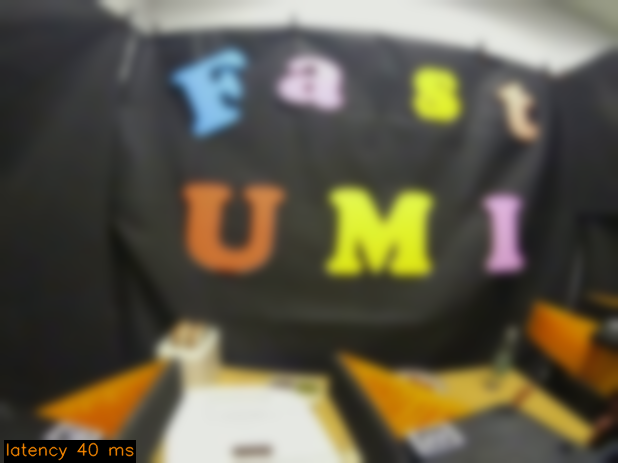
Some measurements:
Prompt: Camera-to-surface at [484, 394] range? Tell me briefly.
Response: 682 millimeters.

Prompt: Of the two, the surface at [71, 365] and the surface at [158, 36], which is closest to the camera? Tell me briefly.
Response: I'd say the surface at [71, 365].

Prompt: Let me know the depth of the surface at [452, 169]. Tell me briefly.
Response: It's about 946 millimeters away.

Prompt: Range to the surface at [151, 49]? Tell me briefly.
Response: Looks like 862 millimeters.

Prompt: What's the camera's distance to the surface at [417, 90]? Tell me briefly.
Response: 936 millimeters from the camera.

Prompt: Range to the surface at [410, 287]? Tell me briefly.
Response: I'd say 947 millimeters.

